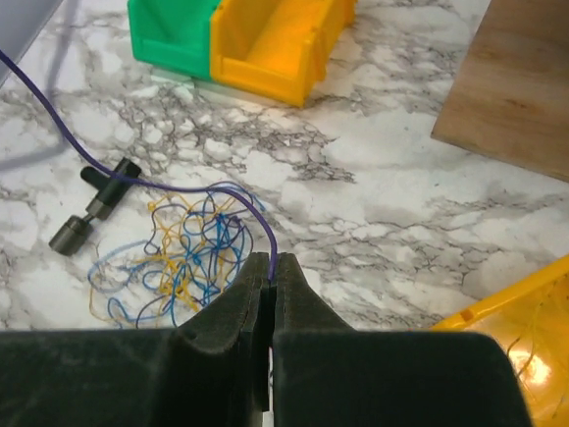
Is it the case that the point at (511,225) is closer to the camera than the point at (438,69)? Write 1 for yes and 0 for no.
1
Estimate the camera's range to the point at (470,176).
about 37.7 cm
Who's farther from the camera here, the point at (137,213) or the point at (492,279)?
the point at (137,213)
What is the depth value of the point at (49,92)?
about 54.6 cm
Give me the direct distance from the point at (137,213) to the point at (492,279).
about 37.5 cm
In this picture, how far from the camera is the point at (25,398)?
about 3.1 cm
